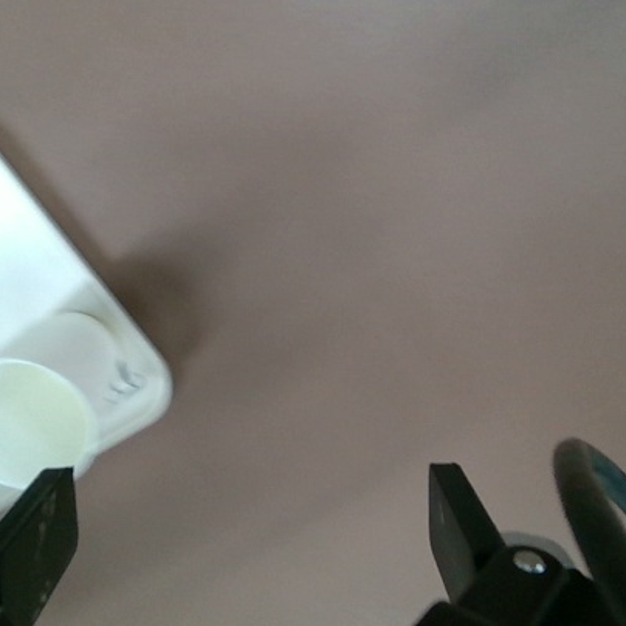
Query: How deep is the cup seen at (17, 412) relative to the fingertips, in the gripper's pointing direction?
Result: 5.6 inches
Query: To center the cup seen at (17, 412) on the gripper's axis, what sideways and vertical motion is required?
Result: Left: 5.1 inches; down: 1.5 inches
